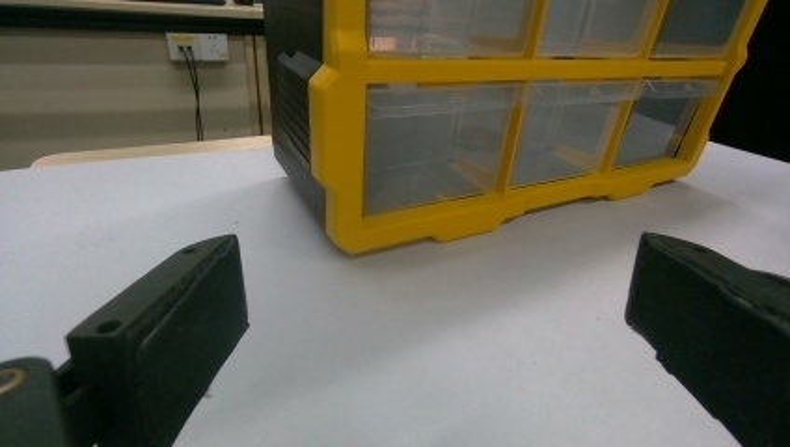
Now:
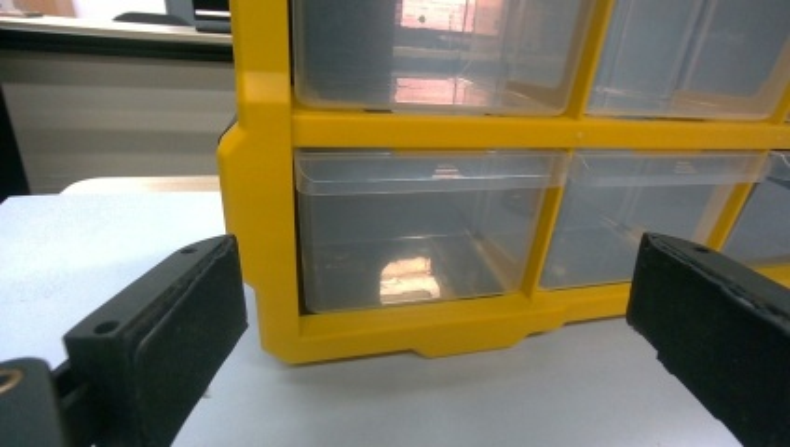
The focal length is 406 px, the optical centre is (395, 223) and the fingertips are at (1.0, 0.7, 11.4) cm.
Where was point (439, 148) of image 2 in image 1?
[450, 83]
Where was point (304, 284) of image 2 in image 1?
[365, 189]
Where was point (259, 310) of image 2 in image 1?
[337, 210]
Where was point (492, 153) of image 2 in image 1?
[480, 85]
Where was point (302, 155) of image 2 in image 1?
[368, 90]
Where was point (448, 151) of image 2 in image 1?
[454, 85]
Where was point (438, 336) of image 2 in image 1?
[447, 225]
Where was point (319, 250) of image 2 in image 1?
[370, 167]
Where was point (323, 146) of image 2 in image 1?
[382, 83]
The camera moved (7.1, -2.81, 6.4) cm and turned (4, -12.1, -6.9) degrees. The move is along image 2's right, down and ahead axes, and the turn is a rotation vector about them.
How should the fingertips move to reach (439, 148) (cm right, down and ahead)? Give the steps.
In image 1: (450, 83)
Lens distortion: small
With the camera's turn undone = (450, 83) rotated by (-4, 12.1, 6.9) degrees = (555, 120)
Shift in x = 555 - 439 = 116 px
Pixels from centre = 555 - 395 = 160 px
Depth = (focal length × move right - pixels from centre × move ahead) / shift = (406 × 7.1 - 160 × 6.4) / 116 = (2882.6 - 1024) / 116 = 1858.6 / 116 = 16.0 cm
Right of the camera = (x - centre x) × depth / focal length = (439 - 395) × 16.0 / 406 = 1.7 cm
Down from the camera = (y - centre y) × depth / focal length = (148 - 223) × 16.0 / 406 = -3.0 cm
From the fingertips = (right, down, depth) - fingertips = (1.7, -3.0, 16.0) - (1.0, 0.7, 11.4) = (0.7, -3.7, 4.6) cm
Between the fingers? no
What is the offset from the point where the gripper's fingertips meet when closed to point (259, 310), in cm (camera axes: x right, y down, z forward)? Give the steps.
In image 1: (337, 210)
Lens distortion: small
With the camera's turn undone = (337, 210) rotated by (-4, 12.1, 6.9) degrees = (423, 237)
Shift in x = 423 - 259 = 164 px
Pixels from centre = 423 - 395 = 28 px
Depth = (focal length × move right - pixels from centre × move ahead) / shift = (406 × 7.1 - 28 × 6.4) / 164 = (2882.6 - 179.2) / 164 = 2703.4 / 164 = 16.5 cm
Right of the camera = (x - centre x) × depth / focal length = (259 - 395) × 16.5 / 406 = -5.5 cm
Down from the camera = (y - centre y) × depth / focal length = (310 - 223) × 16.5 / 406 = 3.5 cm
From the fingertips = (right, down, depth) - fingertips = (-5.5, 3.5, 16.5) - (1.0, 0.7, 11.4) = (-6.5, 2.8, 5.1) cm
Between the fingers? no
